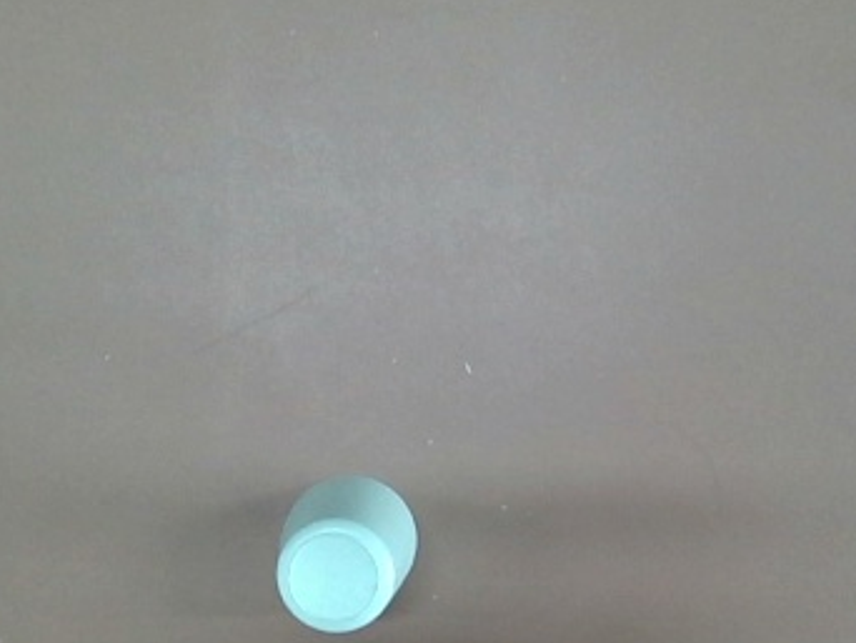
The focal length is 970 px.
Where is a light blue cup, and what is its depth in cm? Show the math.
Location: (346, 554)
Edge pixels: (285, 524), (401, 582)
Size in the image = sqrt((401 - 285)^2 + (582 - 524)^2) = 130 px
True size ≈ 6.3 cm
Depth = focal length * true size / size in the image = 970 * 6.3 / 130 = 47.0 cm
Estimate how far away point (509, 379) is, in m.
0.53
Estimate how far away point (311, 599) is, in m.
0.46
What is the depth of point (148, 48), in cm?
50.6
